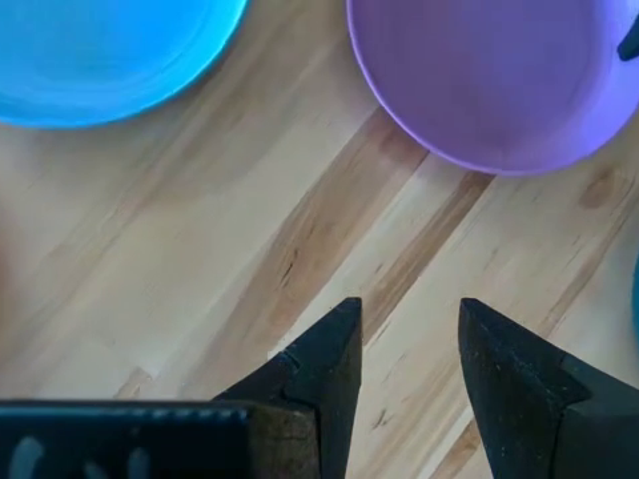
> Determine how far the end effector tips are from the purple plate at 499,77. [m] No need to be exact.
0.23 meters from the fingertips.
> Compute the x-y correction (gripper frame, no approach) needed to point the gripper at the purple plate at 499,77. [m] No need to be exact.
Move 0.07 meters right and 0.06 meters up.
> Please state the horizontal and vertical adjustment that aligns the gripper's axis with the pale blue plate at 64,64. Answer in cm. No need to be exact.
Shift 18 centimeters left and 7 centimeters up.
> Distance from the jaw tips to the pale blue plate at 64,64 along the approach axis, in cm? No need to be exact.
Roughly 15 centimeters.
